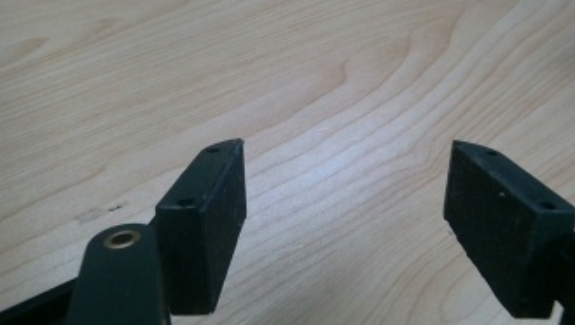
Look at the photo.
> Distance of pixel (123, 30) relative to pixel (9, 303) (centimetres)?
roughly 14.5 centimetres
> Distance of pixel (124, 200) relative to pixel (491, 245) (centimetres)?
roughly 13.7 centimetres
> Distance of pixel (567, 254) relative to pixel (394, 264) (centimetres)?
roughly 9.1 centimetres
> Let me know the depth of pixel (394, 264). [centimetres]
15.3 centimetres or so.
